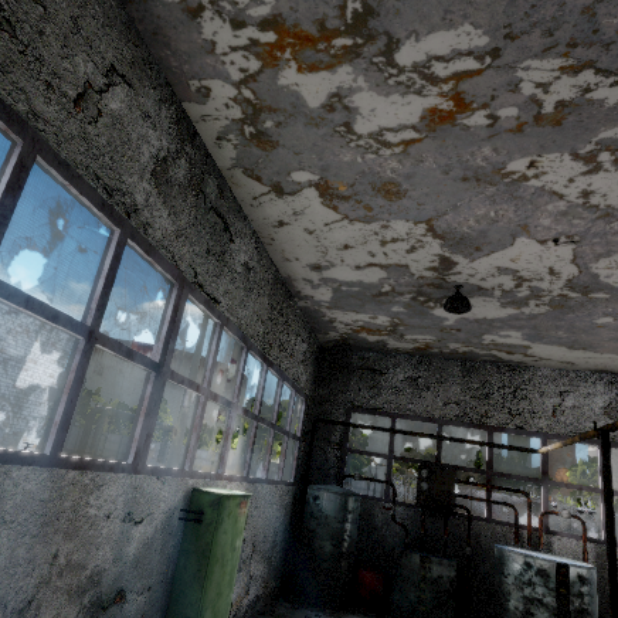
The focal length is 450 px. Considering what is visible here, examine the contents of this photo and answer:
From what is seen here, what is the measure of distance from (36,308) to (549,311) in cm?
937

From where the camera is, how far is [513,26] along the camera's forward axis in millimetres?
4171

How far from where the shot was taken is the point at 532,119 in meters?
5.12

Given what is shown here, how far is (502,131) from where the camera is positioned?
209 inches

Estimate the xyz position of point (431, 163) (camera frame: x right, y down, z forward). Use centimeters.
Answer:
(153, -185, 595)

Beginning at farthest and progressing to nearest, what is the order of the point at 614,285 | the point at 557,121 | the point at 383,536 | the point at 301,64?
the point at 383,536 > the point at 614,285 > the point at 557,121 > the point at 301,64

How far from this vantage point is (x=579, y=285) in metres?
8.48

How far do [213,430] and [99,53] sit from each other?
164 ft

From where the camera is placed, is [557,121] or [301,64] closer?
[301,64]

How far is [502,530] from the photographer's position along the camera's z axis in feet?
39.3

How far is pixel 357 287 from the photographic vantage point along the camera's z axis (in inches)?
389

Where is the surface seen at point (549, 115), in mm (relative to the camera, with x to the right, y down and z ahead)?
(2501, -2035, 5038)

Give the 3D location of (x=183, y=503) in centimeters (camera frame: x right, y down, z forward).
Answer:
(-177, 272, 615)

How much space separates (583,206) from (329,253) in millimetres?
3960

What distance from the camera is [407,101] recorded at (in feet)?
16.6

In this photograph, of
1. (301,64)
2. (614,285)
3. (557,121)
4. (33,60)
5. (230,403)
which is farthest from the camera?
(614,285)

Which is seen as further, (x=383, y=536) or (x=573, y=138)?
(x=383, y=536)

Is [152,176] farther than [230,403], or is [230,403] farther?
[230,403]

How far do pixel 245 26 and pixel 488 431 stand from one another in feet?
39.0

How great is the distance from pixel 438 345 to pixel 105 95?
10643mm

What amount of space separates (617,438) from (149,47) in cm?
1364

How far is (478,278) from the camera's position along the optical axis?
875cm

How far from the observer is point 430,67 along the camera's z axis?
464 cm
